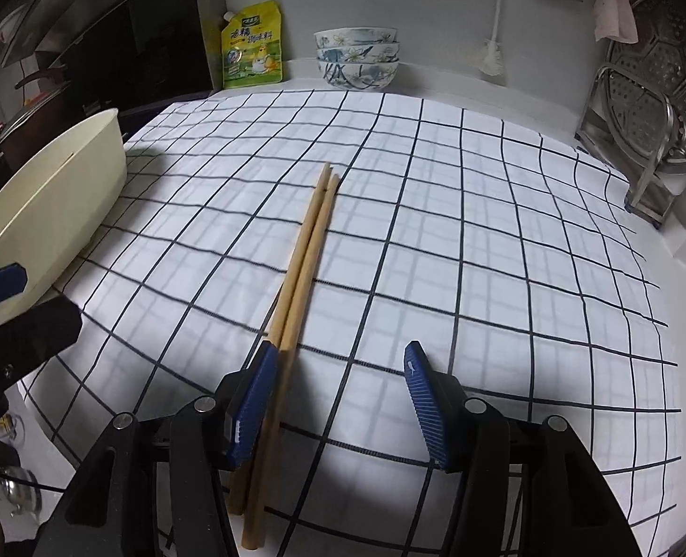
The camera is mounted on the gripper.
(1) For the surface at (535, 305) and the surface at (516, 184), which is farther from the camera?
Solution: surface at (516, 184)
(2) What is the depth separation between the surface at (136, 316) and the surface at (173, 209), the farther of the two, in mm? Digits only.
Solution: 61
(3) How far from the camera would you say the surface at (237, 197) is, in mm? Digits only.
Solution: 208
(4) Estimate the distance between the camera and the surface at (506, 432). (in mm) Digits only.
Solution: 61
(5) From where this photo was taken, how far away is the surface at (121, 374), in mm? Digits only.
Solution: 120
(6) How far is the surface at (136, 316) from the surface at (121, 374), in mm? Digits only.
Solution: 38
